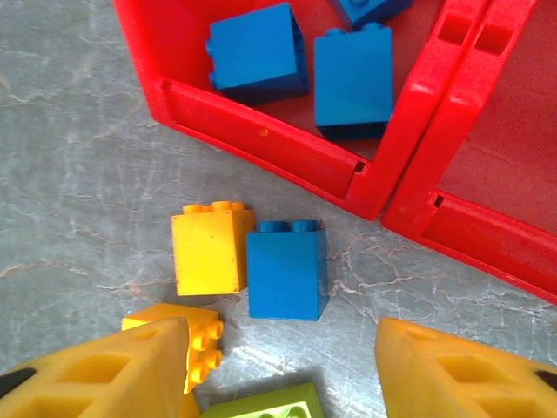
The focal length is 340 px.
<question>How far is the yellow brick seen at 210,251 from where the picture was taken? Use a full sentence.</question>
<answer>The z-distance from the camera to the yellow brick seen at 210,251 is 15.8 centimetres.</answer>
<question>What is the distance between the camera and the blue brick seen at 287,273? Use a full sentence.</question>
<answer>The blue brick seen at 287,273 lies at roughly 14.9 centimetres from the camera.</answer>
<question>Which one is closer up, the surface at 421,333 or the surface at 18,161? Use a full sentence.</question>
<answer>In this photo, of the surface at 421,333 and the surface at 18,161, the one closer to the camera is the surface at 421,333.</answer>
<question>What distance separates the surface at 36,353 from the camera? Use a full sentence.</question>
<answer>The estimated depth of the surface at 36,353 from the camera is 22.7 centimetres.</answer>
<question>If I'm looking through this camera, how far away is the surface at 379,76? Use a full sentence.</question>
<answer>The camera is separated from the surface at 379,76 by 13.7 centimetres.</answer>
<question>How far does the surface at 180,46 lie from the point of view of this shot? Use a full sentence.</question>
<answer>The surface at 180,46 has a depth from the camera of 15.3 centimetres.</answer>
